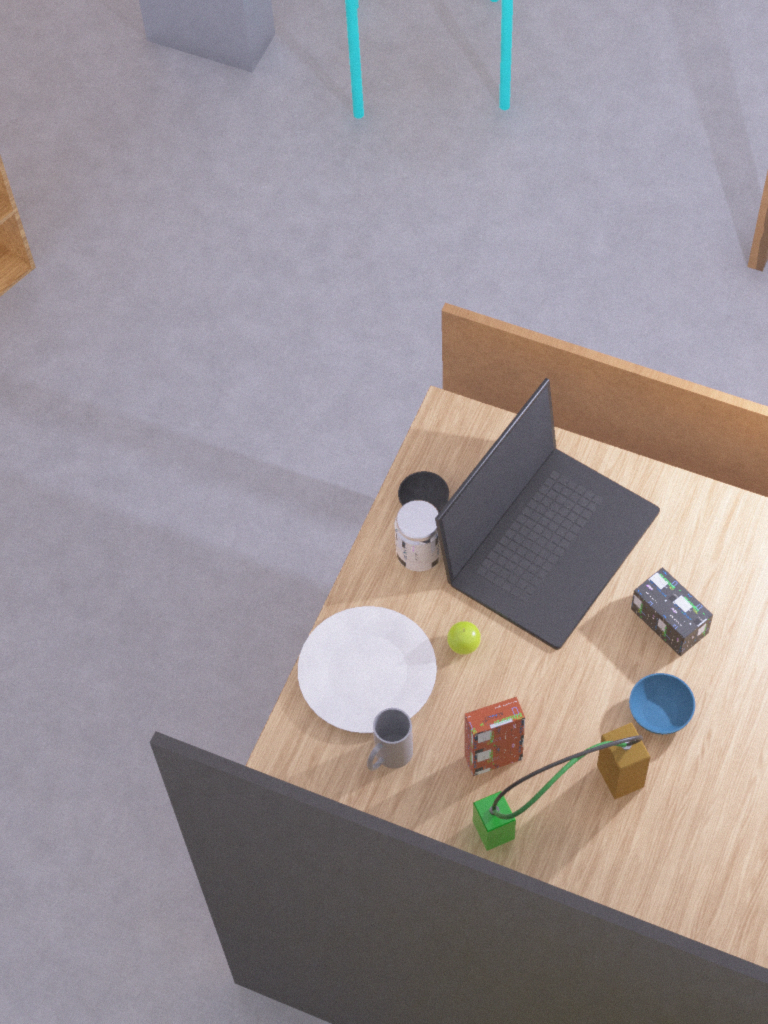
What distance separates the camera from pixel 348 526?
450.9 cm

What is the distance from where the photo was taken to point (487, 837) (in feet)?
10.807

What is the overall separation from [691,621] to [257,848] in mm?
884

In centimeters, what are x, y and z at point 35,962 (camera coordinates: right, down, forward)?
(-71.4, 92.3, 402.8)

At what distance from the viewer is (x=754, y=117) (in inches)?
199.39

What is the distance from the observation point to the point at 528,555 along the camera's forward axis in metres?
3.618

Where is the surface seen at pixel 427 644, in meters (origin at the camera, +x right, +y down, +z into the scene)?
(0.078, 0.238, 3.532)

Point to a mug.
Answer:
[391,739]

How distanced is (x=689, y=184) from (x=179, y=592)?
167.7 cm

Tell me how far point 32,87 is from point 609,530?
93.16 inches

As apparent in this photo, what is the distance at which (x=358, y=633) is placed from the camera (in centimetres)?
355.9

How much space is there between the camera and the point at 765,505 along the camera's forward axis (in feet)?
12.031

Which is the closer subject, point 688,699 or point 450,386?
point 688,699

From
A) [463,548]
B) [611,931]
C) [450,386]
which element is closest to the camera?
[611,931]

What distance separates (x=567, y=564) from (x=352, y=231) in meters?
1.599

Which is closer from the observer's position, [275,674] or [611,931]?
[611,931]

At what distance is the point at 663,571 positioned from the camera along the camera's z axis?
138.60 inches

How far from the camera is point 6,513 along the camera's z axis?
455.8 cm
